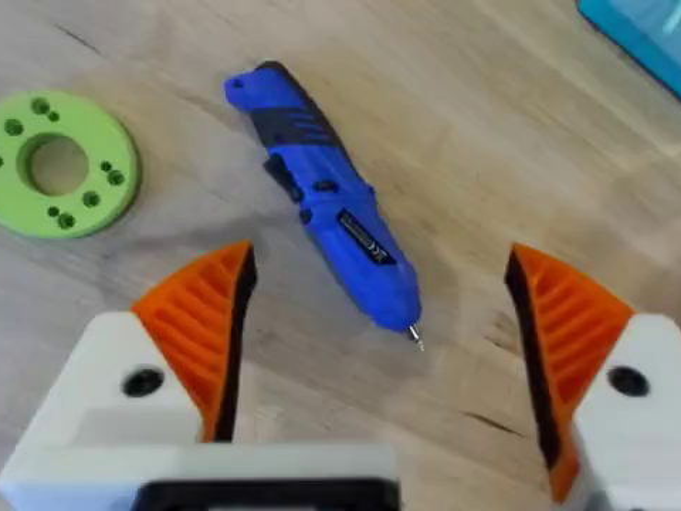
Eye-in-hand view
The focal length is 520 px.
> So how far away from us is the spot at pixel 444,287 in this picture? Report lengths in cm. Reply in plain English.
The camera is separated from the spot at pixel 444,287 by 36.7 centimeters.
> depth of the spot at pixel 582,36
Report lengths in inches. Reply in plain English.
The camera sees the spot at pixel 582,36 at a depth of 13.0 inches.
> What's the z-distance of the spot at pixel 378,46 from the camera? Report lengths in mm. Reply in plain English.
The spot at pixel 378,46 is at a depth of 306 millimeters.
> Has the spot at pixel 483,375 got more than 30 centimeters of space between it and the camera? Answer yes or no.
Yes.
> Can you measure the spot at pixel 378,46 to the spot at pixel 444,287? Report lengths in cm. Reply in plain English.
Between the spot at pixel 378,46 and the spot at pixel 444,287, the distance is 16.8 centimeters.
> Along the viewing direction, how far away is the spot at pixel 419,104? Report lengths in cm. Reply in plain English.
The spot at pixel 419,104 appears at a camera distance of 32.2 centimeters.
